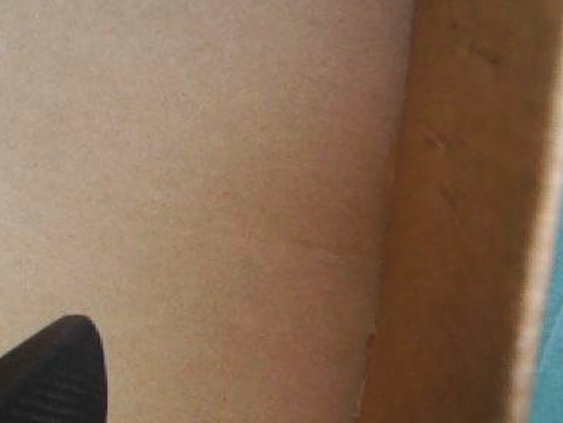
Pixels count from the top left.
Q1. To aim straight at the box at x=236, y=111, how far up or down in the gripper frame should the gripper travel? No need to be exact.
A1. up by 2 cm

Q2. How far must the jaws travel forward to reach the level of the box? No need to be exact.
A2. approximately 8 cm

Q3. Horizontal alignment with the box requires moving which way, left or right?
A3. left

